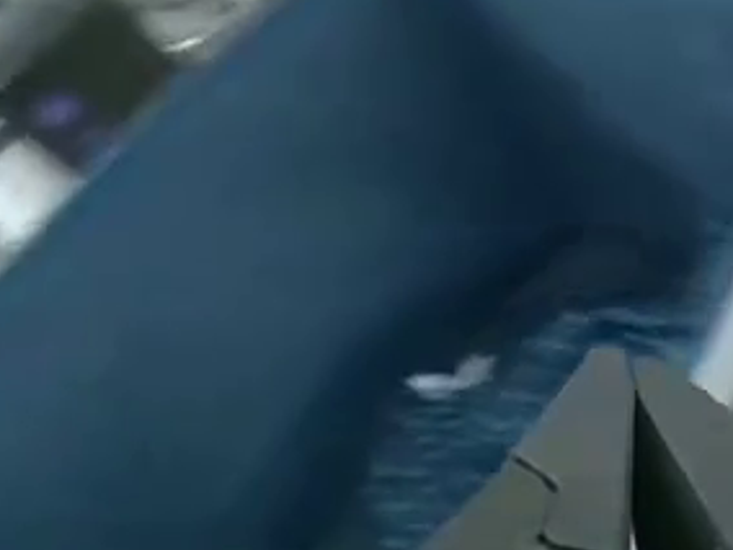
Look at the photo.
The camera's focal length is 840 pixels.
[request] How far from the camera would you say pixel (574, 246) is in cm? Answer in JSON.
[reply] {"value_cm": 50.6}
[request] distance from camera to pixel (569, 37) in cm? Answer in JSON.
[reply] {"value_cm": 36.9}
[request] the camera and pixel (607, 153) less than 20 centimetres apart? Answer in JSON.
[reply] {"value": false}
